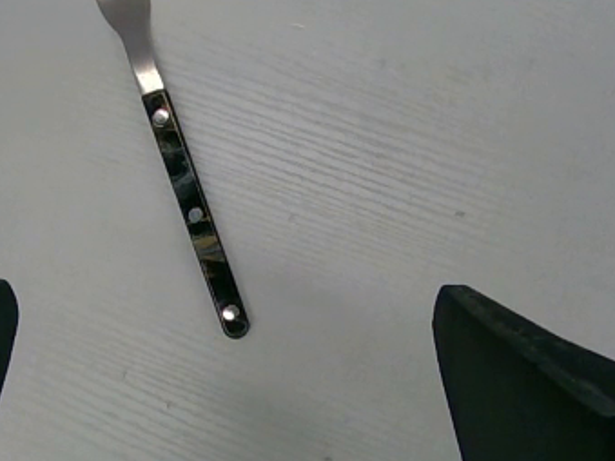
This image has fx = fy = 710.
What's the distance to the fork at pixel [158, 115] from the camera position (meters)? 0.310 meters.
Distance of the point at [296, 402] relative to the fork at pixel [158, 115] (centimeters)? 14.1 centimeters.
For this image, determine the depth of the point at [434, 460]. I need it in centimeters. 31.8 centimeters.
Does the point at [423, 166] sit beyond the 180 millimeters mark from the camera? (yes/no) Yes.
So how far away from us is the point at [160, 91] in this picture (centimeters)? 31.1 centimeters.
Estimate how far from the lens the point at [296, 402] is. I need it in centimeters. 31.8 centimeters.
